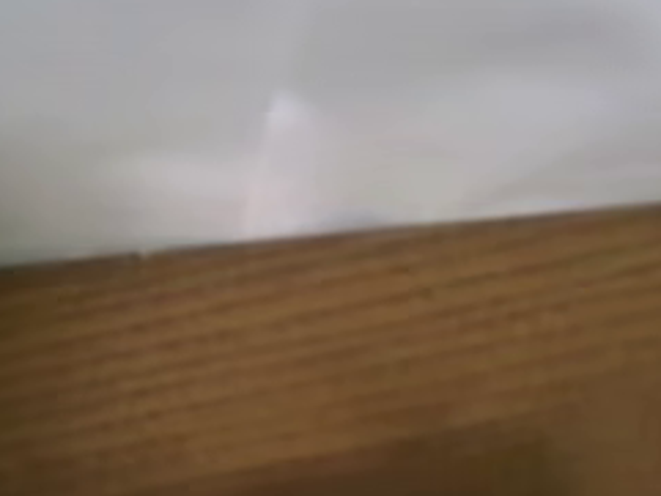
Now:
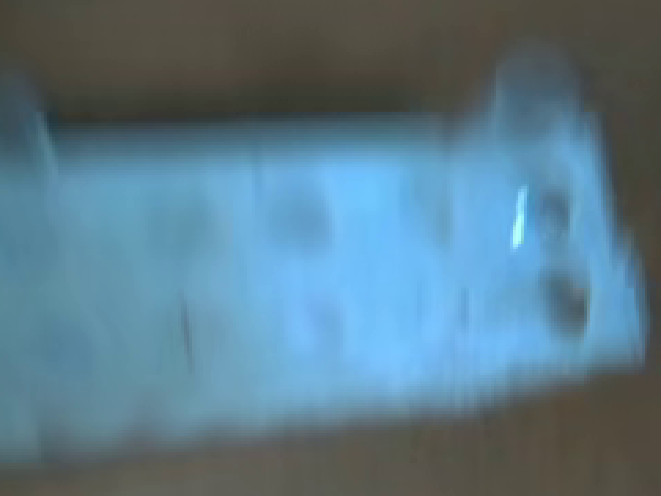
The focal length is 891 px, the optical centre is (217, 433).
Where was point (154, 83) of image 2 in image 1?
[272, 471]
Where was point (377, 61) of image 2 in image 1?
[516, 423]
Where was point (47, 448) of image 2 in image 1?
out of view
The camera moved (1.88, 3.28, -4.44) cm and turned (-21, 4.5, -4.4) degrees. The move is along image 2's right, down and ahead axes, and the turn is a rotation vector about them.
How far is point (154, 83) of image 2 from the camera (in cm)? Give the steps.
Match in image 1: (272, 471)
Lens distortion: small
Corrected for the turn = (272, 471) rotated by (21, -4.5, 4.4) degrees = (212, 136)
Parallax in x = 212 - 154 = 58 px
Pixels from centre = 212 - 217 = -5 px
Depth = (focal length * move right - pixels from centre * move ahead) / parallax = (891 * 1.88 - (-5) * (-4.44)) / 58 = (1675.08 - 22.2) / 58 = 1652.88 / 58 = 28.5 cm
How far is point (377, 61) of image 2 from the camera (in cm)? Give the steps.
Match in image 1: (516, 423)
Lens distortion: small
Corrected for the turn = (516, 423) rotated by (21, -4.5, 4.4) degrees = (470, 106)
Parallax in x = 470 - 377 = 93 px
Pixels from centre = 470 - 217 = 253 px
Depth = (focal length * move right - pixels from centre * move ahead) / parallax = (891 * 1.88 - 253 * (-4.44)) / 93 = (1675.08 - (-1123.32)) / 93 = 2798.4 / 93 = 30.1 cm
